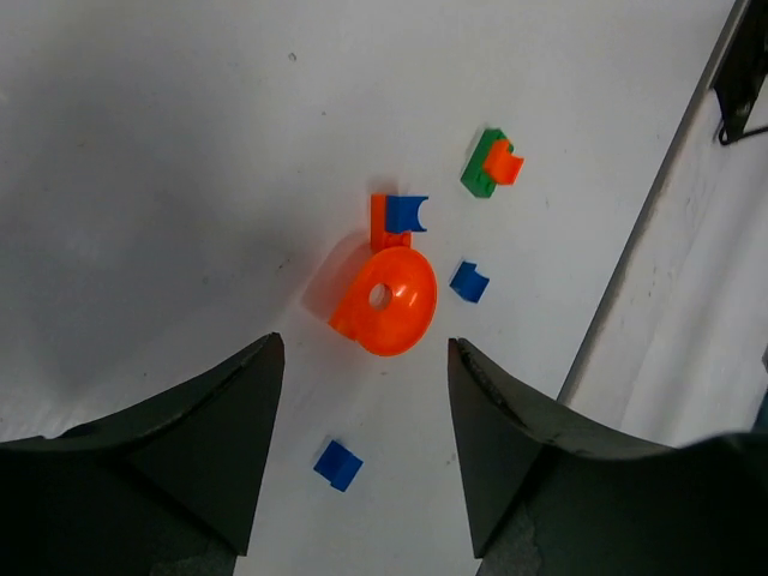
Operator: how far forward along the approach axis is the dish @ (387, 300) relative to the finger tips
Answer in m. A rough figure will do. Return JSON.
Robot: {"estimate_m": 0.04}
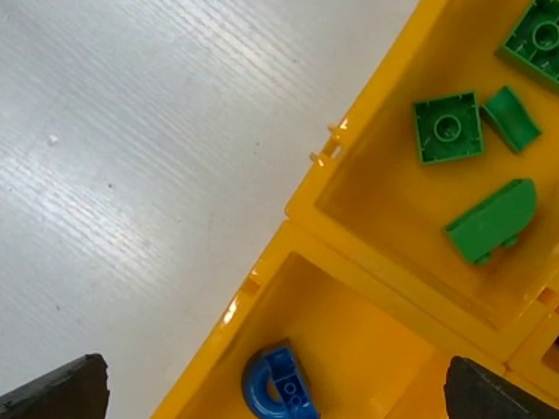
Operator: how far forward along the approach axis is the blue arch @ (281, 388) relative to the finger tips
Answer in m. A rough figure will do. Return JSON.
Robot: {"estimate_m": 0.09}
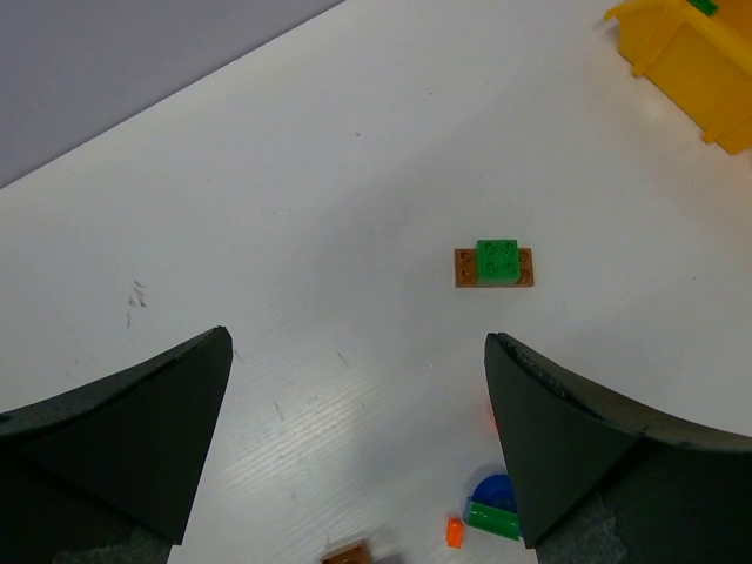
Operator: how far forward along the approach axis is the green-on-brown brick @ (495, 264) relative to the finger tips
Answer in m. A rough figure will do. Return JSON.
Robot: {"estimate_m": 0.16}
